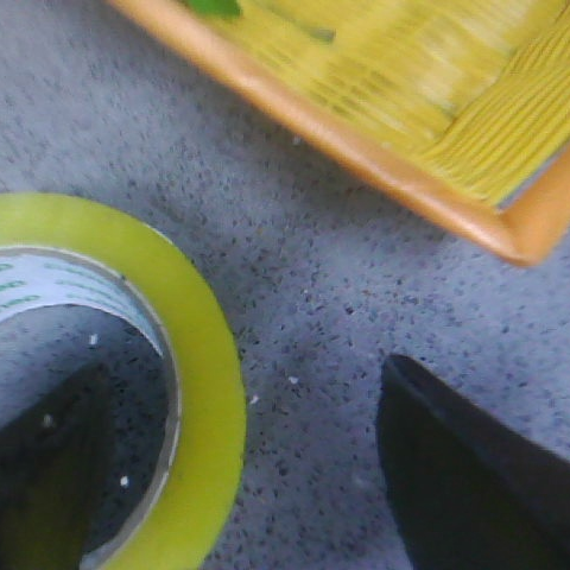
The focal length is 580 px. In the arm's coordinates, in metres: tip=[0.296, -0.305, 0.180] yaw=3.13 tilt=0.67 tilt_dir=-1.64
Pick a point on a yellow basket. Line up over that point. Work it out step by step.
Yellow basket: at (445, 101)
Going straight down, the gripper lands at: (237, 429)
Error right in the picture: about 0.073 m
Error up in the picture: about 0.114 m
Picture right, in the arm's axes = (cos(yaw), sin(yaw)) = (cos(3.13), sin(3.13)) = (-1.000, 0.012)
Picture up, in the arm's axes = (-sin(yaw), cos(yaw)) = (-0.012, -1.000)
Move = error right * picture right + error up * picture up = 0.073 * (-1.000, 0.012) + 0.114 * (-0.012, -1.000) = (-0.074, -0.113) m
New position = tip + move = (0.296, -0.305) + (-0.074, -0.113) = (0.222, -0.418) m
Length of the move = sqrt((-0.074)^2 + (-0.113)^2) = 0.135 m
Lined up already (within 0.02 m)? 0.135 >= 0.02, so no
